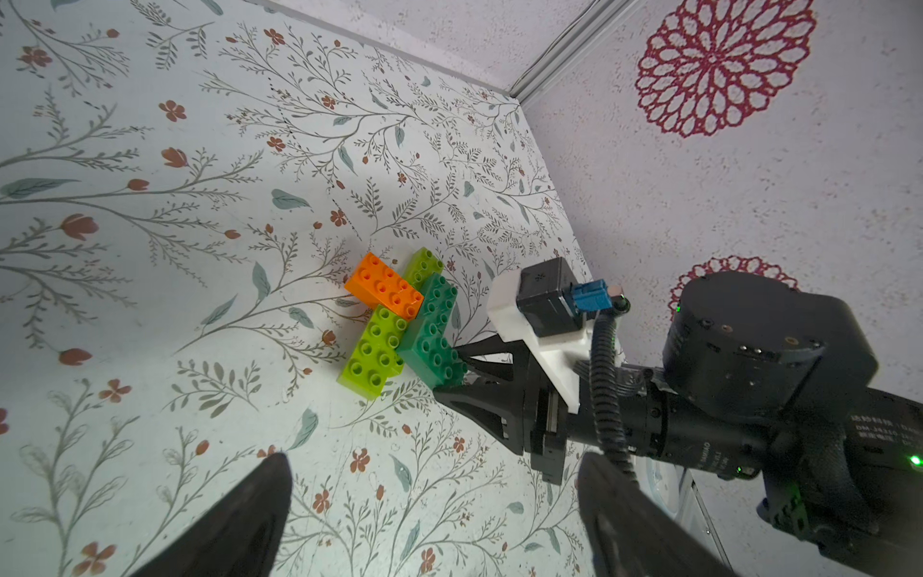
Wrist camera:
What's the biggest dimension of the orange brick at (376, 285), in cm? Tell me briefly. I'd guess 6.4 cm.
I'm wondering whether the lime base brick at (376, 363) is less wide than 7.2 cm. Yep.
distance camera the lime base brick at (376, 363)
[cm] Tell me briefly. It's 26.0 cm away.
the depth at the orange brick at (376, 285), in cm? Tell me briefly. 27.9 cm, roughly.
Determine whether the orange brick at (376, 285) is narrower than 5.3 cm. Yep.
